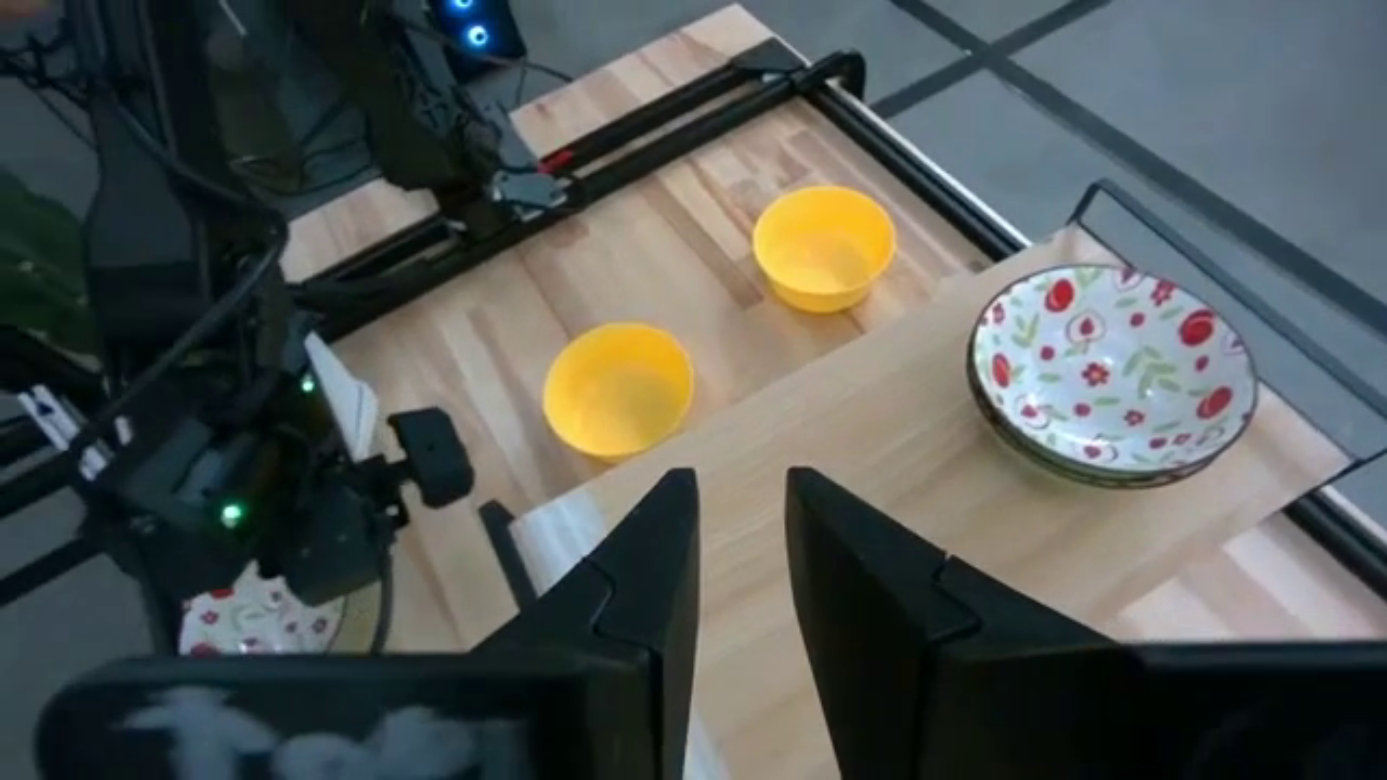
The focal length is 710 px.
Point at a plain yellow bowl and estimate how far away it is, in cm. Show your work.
Pixel: (618, 382)
Opposite edges: (549, 424), (685, 356)
Size in pixels = sqrt((685 - 549)**2 + (424 - 356)**2) = 152 px
Real size ~ 12.0 cm
Depth = focal length * real size / size in pixels = 710 * 12.0 / 152 = 56.1 cm
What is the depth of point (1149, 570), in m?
0.345
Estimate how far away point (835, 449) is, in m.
0.398
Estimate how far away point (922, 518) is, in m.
0.372
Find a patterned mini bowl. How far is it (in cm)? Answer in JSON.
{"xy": [1110, 365], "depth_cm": 35.8}
